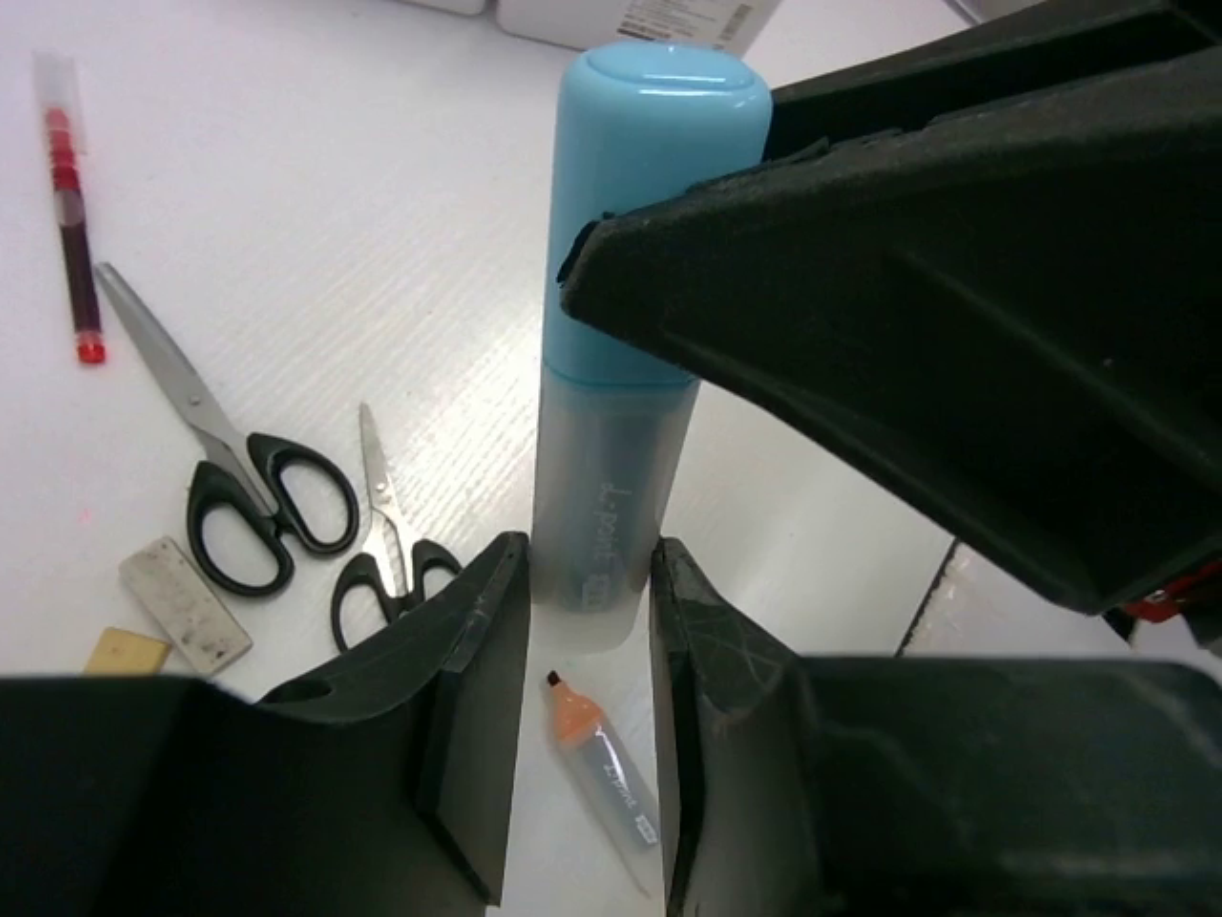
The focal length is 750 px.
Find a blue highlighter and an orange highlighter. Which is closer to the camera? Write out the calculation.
Blue highlighter: pixel (655, 119), depth ≈ 7.5 cm
Orange highlighter: pixel (608, 778), depth ≈ 31.3 cm
Comparison: 7.5 < 31.3
Answer: blue highlighter
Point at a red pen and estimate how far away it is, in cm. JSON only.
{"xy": [52, 67], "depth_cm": 32.0}
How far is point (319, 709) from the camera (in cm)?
6.5
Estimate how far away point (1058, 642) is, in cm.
41.3
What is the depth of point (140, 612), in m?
0.283
